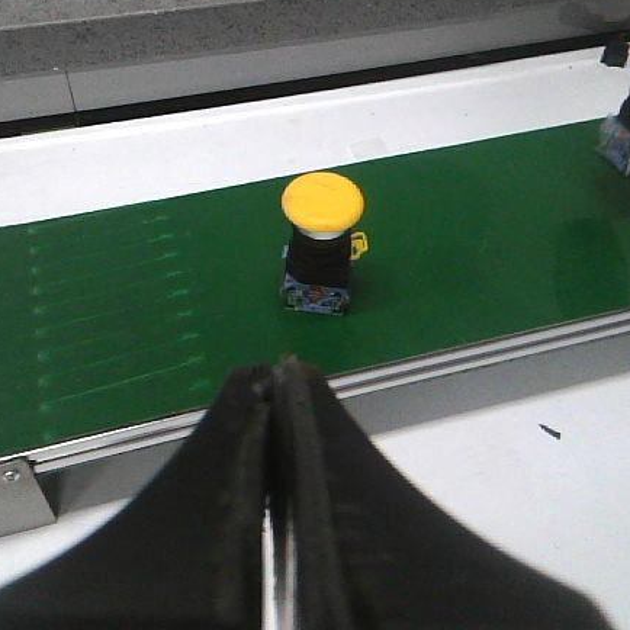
Query: How wide is the yellow button at (322, 202), for grasping purposes? Give it in millimetres.
Result: 37 millimeters
Query: Work out how far the yellow button at (322, 202) is from the camera's viewpoint. Give it in millimetres.
Result: 326 millimeters
